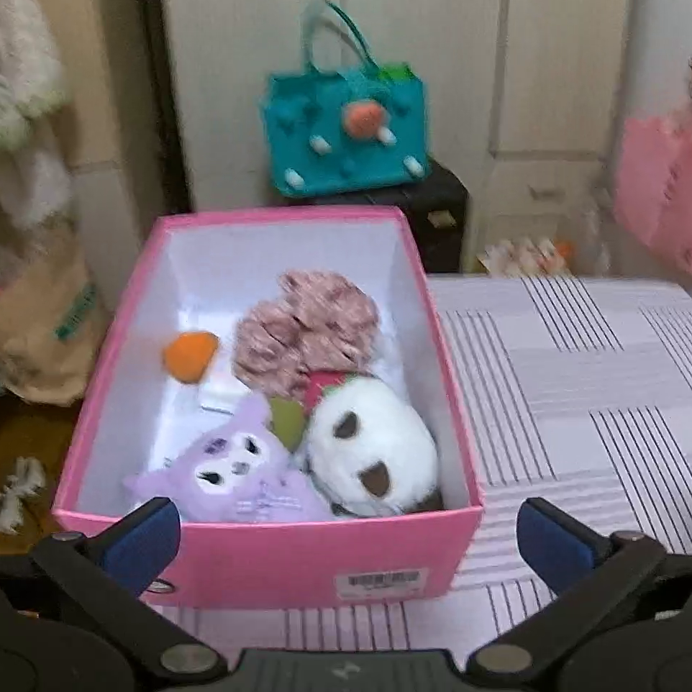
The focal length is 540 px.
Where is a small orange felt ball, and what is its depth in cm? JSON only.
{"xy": [190, 354], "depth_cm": 42.8}
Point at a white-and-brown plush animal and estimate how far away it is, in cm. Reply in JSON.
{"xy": [372, 448], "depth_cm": 30.2}
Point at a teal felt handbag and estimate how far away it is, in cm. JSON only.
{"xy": [344, 131], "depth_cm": 89.2}
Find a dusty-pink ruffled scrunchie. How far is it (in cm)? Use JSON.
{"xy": [308, 329], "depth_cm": 40.0}
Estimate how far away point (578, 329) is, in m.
0.498
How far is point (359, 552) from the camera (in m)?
0.250
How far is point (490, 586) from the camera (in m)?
0.319
